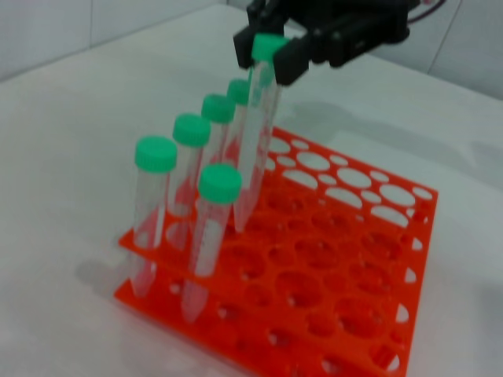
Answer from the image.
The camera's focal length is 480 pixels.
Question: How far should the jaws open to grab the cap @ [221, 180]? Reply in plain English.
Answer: Around 1.9 centimeters, I'd say.

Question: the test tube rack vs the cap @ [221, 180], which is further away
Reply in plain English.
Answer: The test tube rack, I'd say.

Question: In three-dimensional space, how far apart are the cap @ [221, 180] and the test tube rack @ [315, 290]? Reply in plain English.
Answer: Roughly 9.5 centimeters in a straight line.

